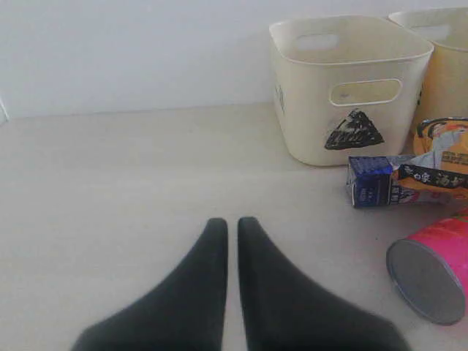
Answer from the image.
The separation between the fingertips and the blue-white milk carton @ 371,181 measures 30.1 cm.
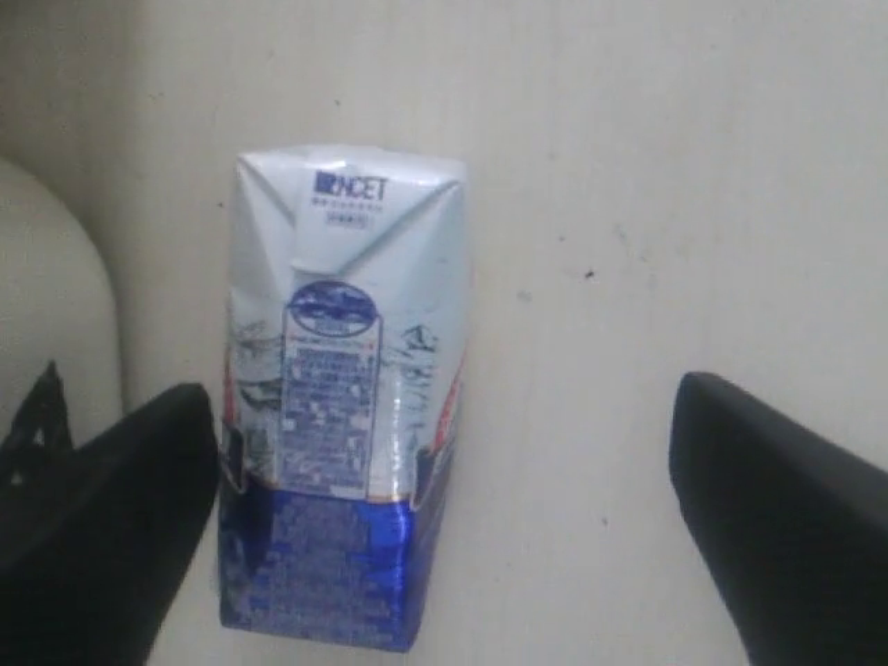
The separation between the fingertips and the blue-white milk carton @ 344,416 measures 2.4 cm.
